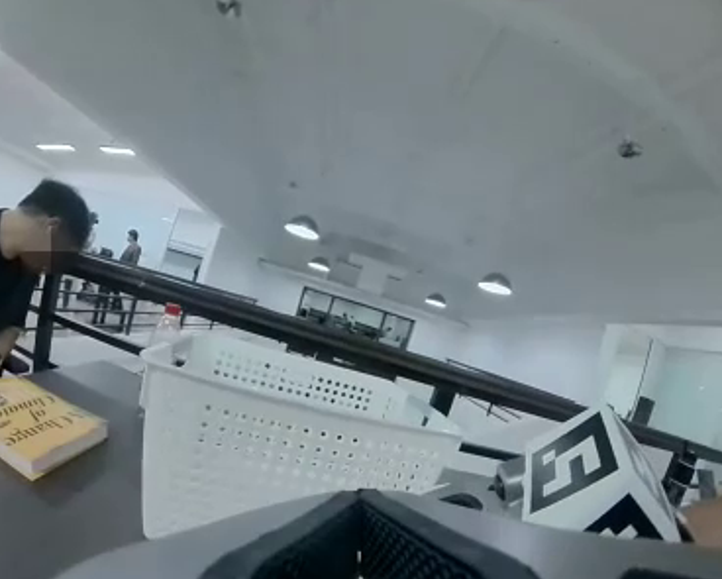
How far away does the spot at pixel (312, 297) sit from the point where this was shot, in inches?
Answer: 274.6
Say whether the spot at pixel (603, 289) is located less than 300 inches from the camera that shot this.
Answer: yes
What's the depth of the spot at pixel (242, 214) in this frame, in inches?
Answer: 202.8
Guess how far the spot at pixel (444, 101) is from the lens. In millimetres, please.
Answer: 2679
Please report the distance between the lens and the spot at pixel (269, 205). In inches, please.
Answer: 221.3
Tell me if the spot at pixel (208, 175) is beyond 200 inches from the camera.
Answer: no
